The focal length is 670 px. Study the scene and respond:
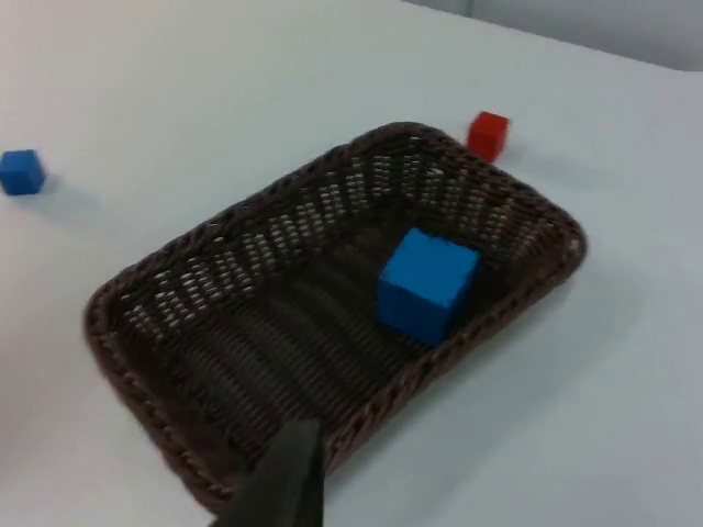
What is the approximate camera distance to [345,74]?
69.9 cm

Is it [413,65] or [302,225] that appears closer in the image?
[302,225]

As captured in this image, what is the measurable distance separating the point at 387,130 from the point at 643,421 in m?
0.28

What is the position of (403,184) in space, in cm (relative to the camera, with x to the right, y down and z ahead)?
(4.3, -7.9, 54.1)

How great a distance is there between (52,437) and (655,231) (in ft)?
1.54

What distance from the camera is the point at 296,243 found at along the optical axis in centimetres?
50.6

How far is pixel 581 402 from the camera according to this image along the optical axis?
43.9 cm

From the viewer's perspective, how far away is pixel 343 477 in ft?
1.35

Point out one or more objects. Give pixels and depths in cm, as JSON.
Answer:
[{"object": "brown wicker basket", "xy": [166, 342], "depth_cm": 46.2}]

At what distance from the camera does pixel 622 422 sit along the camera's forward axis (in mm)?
429

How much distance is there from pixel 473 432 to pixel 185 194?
0.33 meters

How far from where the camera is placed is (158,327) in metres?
0.46

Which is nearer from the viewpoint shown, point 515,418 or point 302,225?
point 515,418

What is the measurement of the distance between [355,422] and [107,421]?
18.1 centimetres

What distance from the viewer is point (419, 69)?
2.295 ft

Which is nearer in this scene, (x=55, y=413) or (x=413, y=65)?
(x=55, y=413)

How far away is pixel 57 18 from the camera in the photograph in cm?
80.0

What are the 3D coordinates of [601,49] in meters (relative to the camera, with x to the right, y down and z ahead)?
(0.275, -0.255, 0.740)
